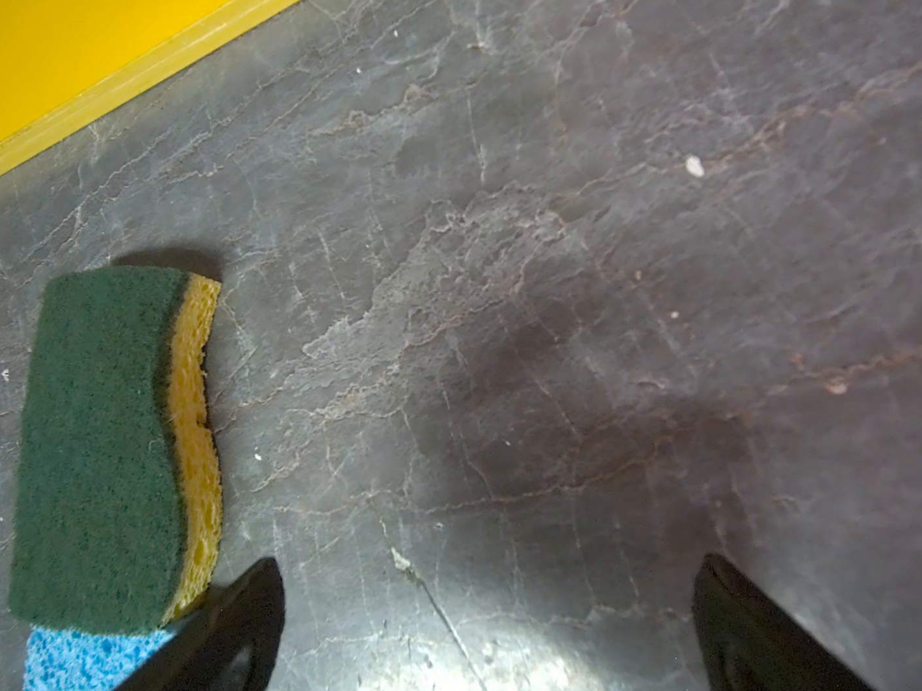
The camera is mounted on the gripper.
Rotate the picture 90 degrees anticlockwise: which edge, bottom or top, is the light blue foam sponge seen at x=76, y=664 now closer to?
bottom
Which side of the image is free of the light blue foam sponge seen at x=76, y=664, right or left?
right
